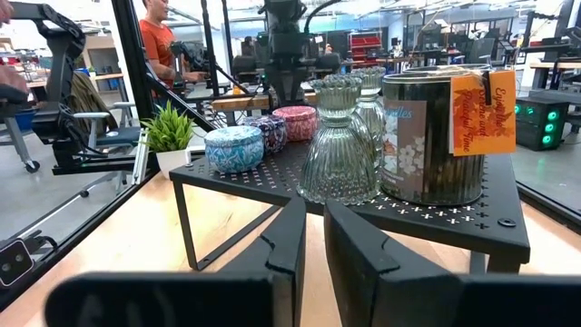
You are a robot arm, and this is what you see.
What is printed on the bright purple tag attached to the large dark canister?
The tag is orange, not purple.
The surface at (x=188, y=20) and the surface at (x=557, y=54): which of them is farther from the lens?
surface at (x=557, y=54)
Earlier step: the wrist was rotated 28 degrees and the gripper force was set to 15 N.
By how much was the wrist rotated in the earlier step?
28 degrees
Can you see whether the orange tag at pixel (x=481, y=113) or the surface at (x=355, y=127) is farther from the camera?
surface at (x=355, y=127)
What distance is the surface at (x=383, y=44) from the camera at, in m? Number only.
3.46
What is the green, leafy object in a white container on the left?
It is a small potted plant.
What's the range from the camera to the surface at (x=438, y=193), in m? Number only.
0.21
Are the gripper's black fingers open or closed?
The gripper is nearly closed, with only a narrow gap between its fingers.
